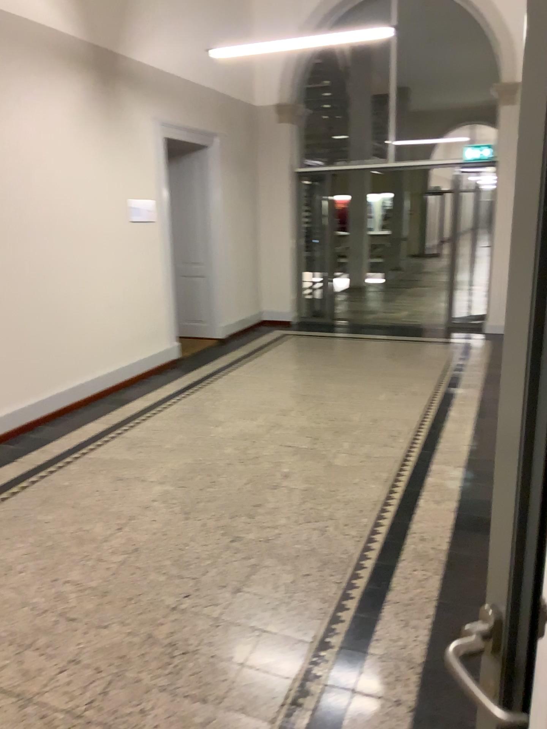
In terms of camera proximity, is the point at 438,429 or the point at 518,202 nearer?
the point at 518,202

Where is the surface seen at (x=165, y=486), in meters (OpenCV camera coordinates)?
(-0.64, 0.78, 3.58)

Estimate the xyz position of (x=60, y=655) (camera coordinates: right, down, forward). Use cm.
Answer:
(-79, 110, 223)

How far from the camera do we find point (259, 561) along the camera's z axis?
2809 millimetres

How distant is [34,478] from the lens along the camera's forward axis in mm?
3723

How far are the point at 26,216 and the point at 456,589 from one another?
3.90 m

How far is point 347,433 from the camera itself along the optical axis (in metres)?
4.38

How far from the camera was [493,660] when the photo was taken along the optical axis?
2.65ft

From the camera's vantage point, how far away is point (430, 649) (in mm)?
2203

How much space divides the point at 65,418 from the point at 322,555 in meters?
2.72

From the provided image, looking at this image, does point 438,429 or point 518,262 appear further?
point 438,429

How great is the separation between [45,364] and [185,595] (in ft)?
9.47

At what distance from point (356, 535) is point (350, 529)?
6cm

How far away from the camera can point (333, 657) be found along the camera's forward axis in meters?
2.19

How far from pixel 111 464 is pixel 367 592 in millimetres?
2010

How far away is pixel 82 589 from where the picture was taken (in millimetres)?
2619

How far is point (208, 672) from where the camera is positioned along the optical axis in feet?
7.02

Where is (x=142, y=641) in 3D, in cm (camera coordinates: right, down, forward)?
(-50, 108, 230)

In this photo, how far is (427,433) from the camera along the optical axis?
4340 mm

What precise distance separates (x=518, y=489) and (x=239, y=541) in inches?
95.2
